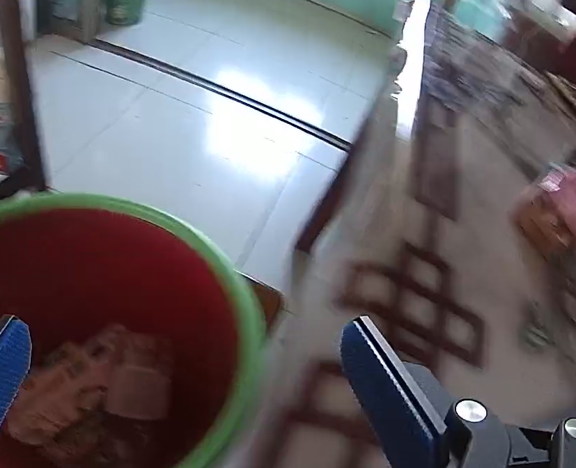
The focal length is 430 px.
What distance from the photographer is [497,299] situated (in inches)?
10.80

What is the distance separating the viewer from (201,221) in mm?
1164

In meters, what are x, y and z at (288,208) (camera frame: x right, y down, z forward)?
(0.001, -0.076, 1.298)

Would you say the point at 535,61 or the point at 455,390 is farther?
the point at 535,61

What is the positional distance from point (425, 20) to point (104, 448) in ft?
2.398

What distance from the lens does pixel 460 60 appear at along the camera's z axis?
0.544m

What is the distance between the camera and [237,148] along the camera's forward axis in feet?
4.539

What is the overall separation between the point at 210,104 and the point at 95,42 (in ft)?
1.981

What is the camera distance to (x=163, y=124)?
4.412 feet

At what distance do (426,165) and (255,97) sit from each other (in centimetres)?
136.1

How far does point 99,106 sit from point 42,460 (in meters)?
1.247

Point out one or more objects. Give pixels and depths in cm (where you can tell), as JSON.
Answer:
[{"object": "red bucket", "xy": [75, 290], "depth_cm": 37.1}, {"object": "clear bottle", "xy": [110, 387]}]

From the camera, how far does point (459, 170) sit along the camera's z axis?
13.89 inches

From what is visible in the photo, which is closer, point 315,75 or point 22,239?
point 22,239

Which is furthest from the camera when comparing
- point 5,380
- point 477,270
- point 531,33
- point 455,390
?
point 531,33

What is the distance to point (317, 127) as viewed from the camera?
160.3 cm

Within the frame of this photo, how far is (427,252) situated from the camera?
0.904 ft

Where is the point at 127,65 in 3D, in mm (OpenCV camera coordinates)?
(-601, -657, 1485)
